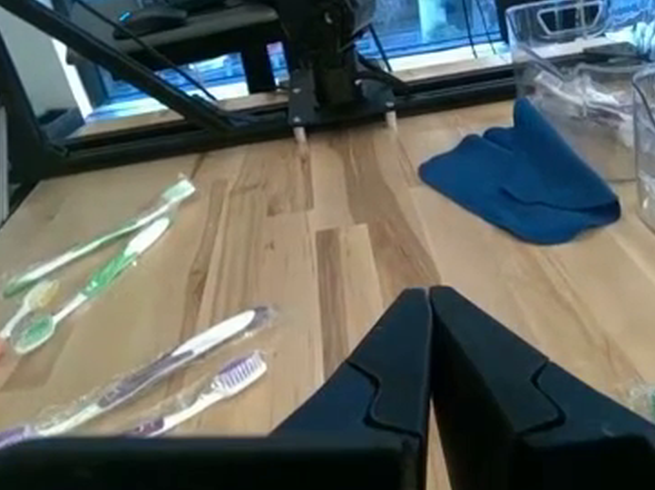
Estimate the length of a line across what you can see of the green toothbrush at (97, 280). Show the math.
Actual span ≈ 16.7 cm
Edge pixels: (16, 352), (167, 218)
Span in the image = √((167 − 16)² + (352 − 218)²) = 202 px
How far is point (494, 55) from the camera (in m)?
0.820
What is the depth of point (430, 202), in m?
0.518
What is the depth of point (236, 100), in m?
0.832
